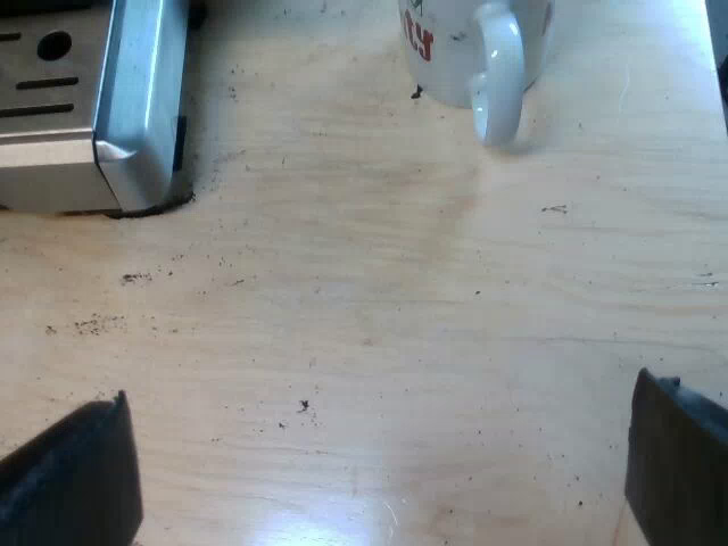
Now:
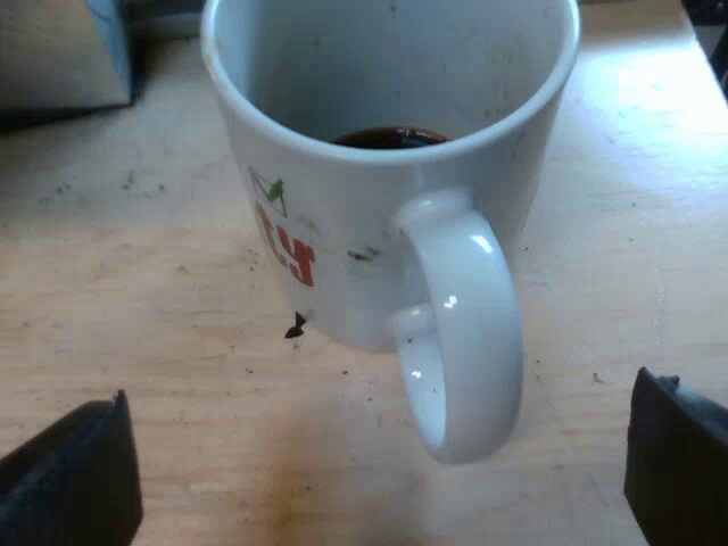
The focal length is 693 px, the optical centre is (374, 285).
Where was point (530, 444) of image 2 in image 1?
[537, 155]
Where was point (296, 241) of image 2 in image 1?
[424, 31]
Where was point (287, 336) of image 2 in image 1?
[412, 97]
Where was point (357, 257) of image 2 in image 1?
[454, 39]
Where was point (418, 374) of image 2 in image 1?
[480, 109]
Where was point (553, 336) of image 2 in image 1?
[560, 103]
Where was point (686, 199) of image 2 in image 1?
[657, 30]
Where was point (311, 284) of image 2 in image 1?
[429, 59]
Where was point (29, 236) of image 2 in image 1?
[269, 37]
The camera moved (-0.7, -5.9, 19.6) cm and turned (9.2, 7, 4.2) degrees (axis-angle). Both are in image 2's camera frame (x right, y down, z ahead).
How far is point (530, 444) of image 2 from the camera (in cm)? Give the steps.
Match in image 1: (537, 155)
Lens distortion: small
Without the rotation = (537, 155) rotated by (-9.2, -7, -4.2) degrees = (442, 261)
Disparity in y = 261 - 444 = -183 px
Pixels from centre = 261 - 285 = -24 px
Depth = (focal length * move down - pixels from centre * move ahead) / disparity = (693 * (-5.9) - (-24) * 19.6) / (-183) = (-4088.7 - (-470.4)) / (-183) = -3618.3 / (-183) = 19.8 cm
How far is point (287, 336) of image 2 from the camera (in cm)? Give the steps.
Match in image 1: (412, 97)
Lens distortion: small
Without the rotation = (412, 97) rotated by (-9.2, -7, -4.2) degrees = (318, 213)
Disparity in y = 213 - 336 = -123 px
Pixels from centre = 213 - 285 = -72 px
Depth = (focal length * move down - pixels from centre * move ahead) / disparity = (693 * (-5.9) - (-72) * 19.6) / (-123) = (-4088.7 - (-1411.2)) / (-123) = -2677.5 / (-123) = 21.8 cm
